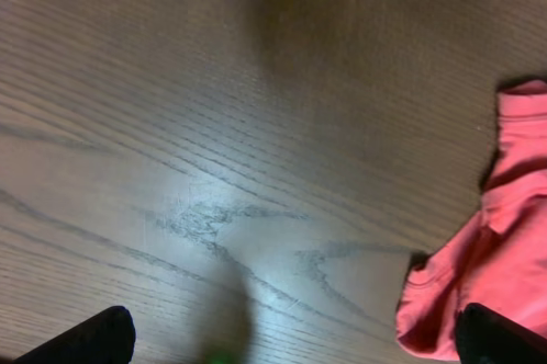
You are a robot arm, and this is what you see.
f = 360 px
Tell me the distance from the viewpoint to the red fabric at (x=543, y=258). Reply in plain English. -> About 9.1 inches from the camera.
How far must the arm move sideways so the gripper is aligned with the red fabric? Reply in plain English. -> For the red fabric: 6.4 inches right.
